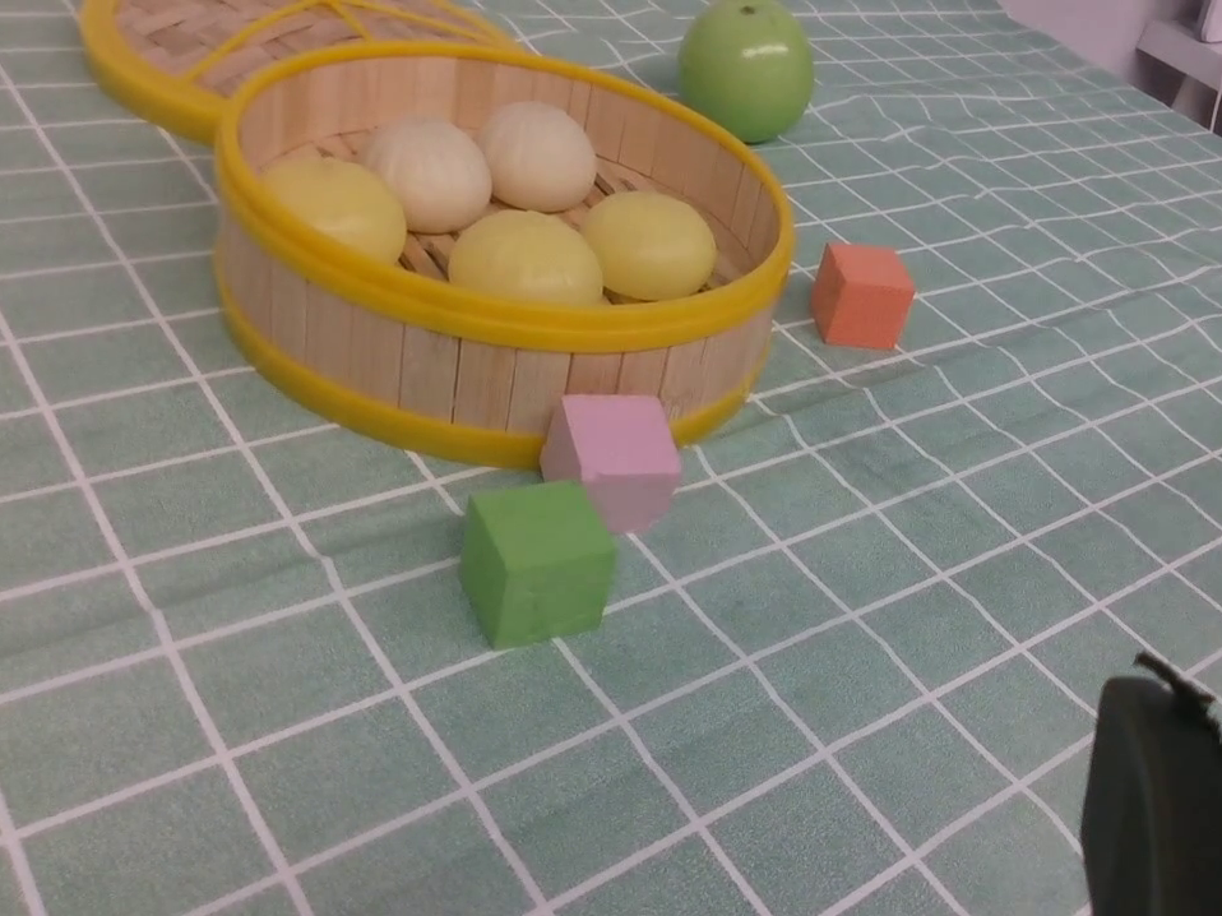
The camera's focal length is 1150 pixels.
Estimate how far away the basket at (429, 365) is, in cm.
40.6
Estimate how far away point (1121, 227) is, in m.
0.747
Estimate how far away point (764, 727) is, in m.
0.344
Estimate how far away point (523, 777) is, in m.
0.312
